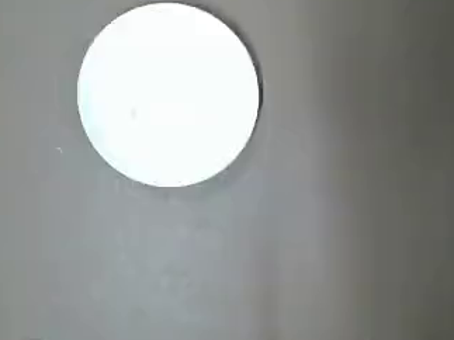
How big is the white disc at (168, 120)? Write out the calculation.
True size ~ 18.6 cm
Edge pixels: (168, 3), (168, 186)
Size in pixels = 186 - 3 = 183 px
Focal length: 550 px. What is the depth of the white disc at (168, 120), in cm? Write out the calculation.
Depth = focal length * true size / size in pixels = 550 * 18.6 / 183 = 55.9 cm
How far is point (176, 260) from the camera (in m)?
0.60
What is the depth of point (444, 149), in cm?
57.1
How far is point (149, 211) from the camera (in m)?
0.59
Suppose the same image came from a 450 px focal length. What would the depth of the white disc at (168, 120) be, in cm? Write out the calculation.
Depth = focal length * true size / size in pixels = 450 * 18.6 / 183 = 45.7 cm
